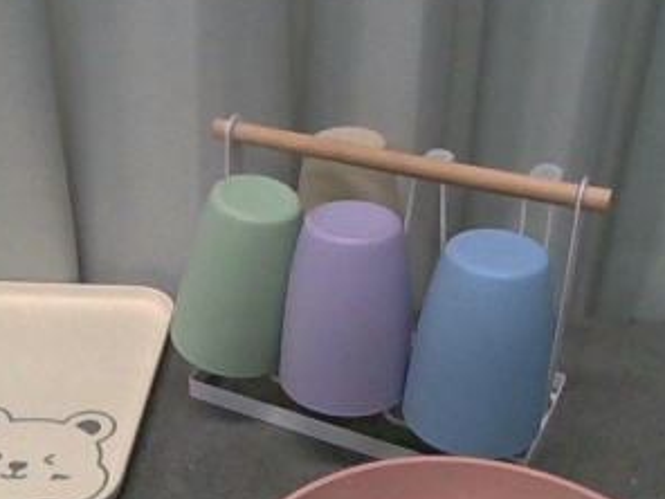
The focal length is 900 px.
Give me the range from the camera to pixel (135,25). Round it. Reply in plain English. From the viewpoint of this photo, pixel (135,25) is 64 cm away.
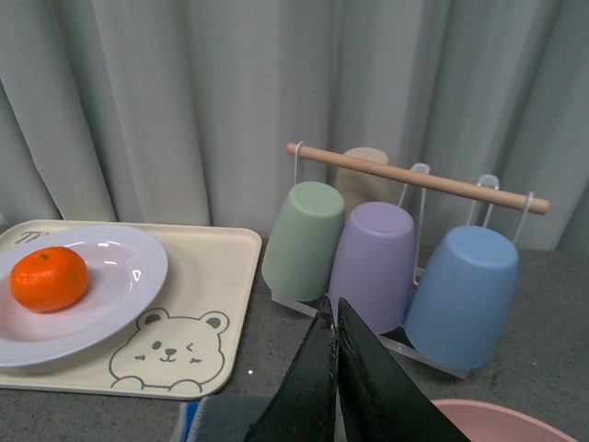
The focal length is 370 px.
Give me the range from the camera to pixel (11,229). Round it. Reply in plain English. From the viewpoint of this photo, pixel (11,229) is 55 cm away.
